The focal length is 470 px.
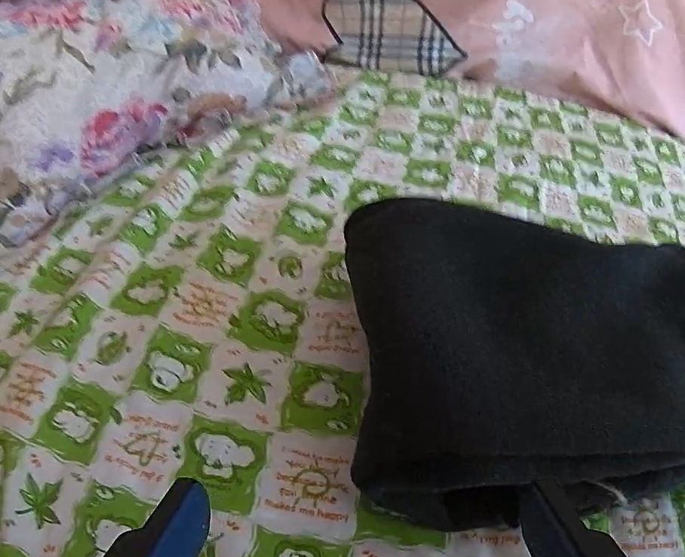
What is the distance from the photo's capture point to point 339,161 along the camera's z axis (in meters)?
0.396

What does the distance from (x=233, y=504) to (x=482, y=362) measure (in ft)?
0.372

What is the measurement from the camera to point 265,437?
19.8 cm

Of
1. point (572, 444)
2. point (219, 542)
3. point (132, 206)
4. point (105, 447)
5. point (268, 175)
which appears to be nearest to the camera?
point (572, 444)

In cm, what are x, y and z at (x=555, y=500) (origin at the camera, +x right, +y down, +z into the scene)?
(5.0, 5.1, 9.1)

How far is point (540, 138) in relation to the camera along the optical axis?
445 millimetres

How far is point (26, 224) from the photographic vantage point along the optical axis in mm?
298

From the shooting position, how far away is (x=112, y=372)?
218 millimetres

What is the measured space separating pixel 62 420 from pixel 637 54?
0.662 m

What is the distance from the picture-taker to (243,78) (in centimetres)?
45.1

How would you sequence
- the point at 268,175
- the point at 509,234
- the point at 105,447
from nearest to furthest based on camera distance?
the point at 105,447, the point at 509,234, the point at 268,175

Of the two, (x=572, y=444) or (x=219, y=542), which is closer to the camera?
(x=572, y=444)

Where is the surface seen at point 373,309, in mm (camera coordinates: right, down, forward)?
(12, 12, 185)

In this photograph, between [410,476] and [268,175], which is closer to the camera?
[410,476]

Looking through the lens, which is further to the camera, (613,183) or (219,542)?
(613,183)

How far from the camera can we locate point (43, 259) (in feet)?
0.917

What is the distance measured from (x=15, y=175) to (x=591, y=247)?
383 millimetres

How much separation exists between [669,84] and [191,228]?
582 millimetres

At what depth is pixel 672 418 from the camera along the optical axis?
0.139 metres

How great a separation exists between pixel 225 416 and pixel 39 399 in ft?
0.332

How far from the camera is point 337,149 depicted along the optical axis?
409mm

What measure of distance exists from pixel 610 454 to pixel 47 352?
10.61 inches

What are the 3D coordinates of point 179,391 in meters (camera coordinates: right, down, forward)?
(-0.081, 0.053, 0.215)
